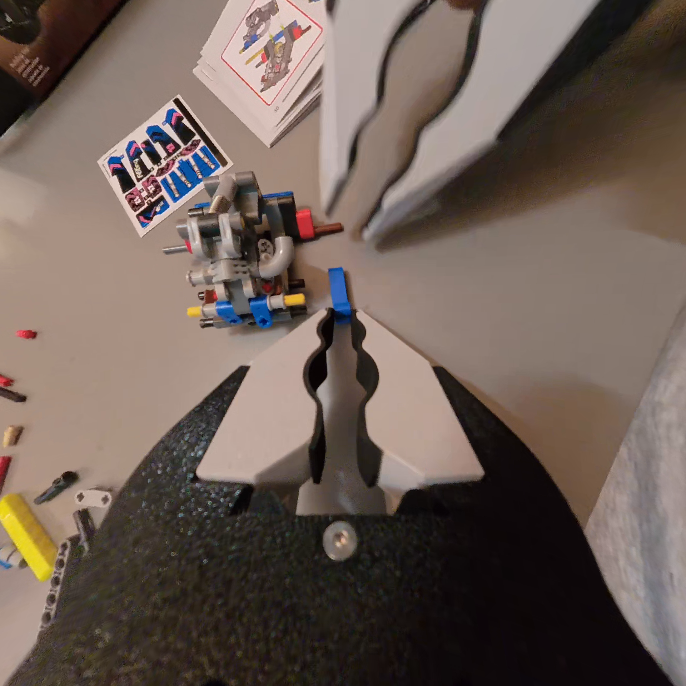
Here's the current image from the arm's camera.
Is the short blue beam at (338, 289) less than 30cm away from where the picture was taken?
yes

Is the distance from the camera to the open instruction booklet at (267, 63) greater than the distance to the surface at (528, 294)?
yes

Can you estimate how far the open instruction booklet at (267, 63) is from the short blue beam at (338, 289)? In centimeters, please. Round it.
17cm

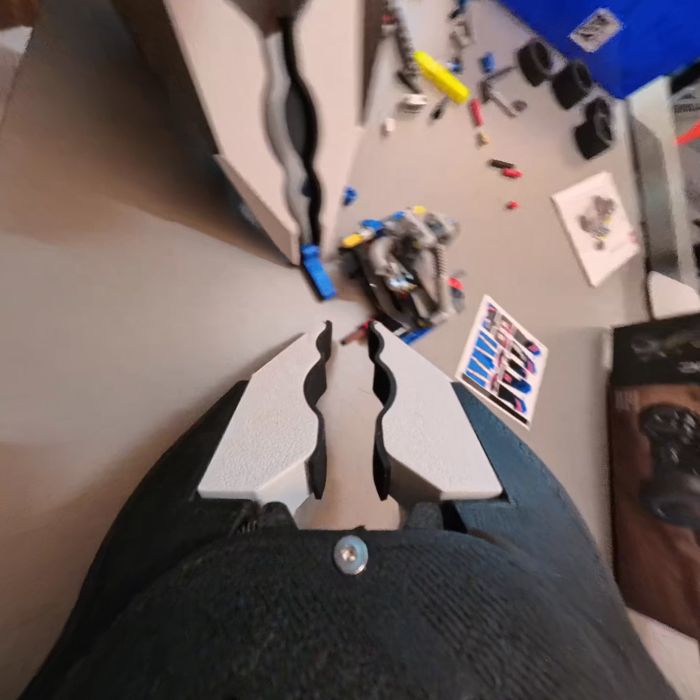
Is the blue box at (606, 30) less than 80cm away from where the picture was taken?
yes

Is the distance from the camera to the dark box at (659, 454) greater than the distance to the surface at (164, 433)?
yes

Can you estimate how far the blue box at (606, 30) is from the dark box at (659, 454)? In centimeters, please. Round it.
46cm

